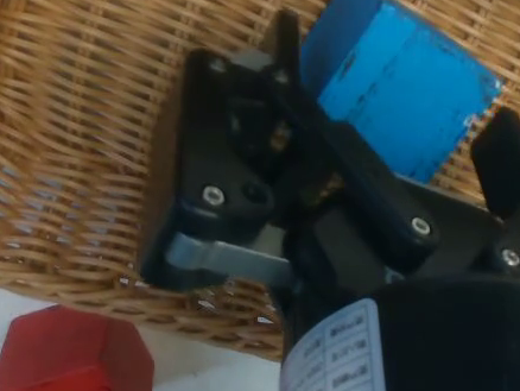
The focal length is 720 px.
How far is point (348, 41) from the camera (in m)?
0.220
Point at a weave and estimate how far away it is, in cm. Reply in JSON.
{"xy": [87, 51], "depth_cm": 26.4}
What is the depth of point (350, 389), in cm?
11.1
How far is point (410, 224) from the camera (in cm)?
14.4
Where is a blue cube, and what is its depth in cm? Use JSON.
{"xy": [410, 99], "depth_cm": 22.3}
